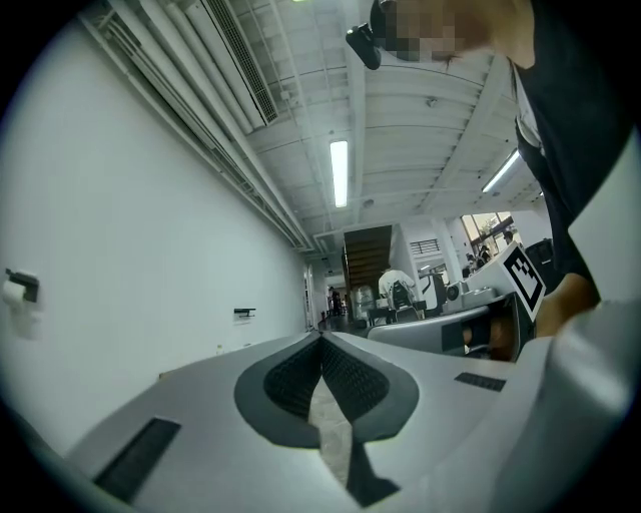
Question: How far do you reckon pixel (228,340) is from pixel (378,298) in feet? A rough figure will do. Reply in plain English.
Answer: In the real scene, pixel (228,340) and pixel (378,298) are separated by 11 ft, point to point.

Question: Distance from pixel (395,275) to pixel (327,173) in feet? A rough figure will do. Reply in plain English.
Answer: Measured in 3D, the distance from pixel (327,173) to pixel (395,275) is 6 ft.

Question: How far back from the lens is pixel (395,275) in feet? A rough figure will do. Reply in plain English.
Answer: The distance from the camera to pixel (395,275) is 7 ft.

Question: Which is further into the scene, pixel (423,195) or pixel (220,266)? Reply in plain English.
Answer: Seen from the camera, of pixel (423,195) and pixel (220,266) the further one is pixel (423,195).

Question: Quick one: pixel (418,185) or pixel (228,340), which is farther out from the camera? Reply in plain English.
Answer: Looking at pixel (228,340) and pixel (418,185), the one further back is pixel (418,185).

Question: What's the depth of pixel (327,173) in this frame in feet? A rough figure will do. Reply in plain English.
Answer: The camera is separated from pixel (327,173) by 7 ft.

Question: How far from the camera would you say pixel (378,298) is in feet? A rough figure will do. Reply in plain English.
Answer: Looking through the camera, pixel (378,298) is about 12 ft away.

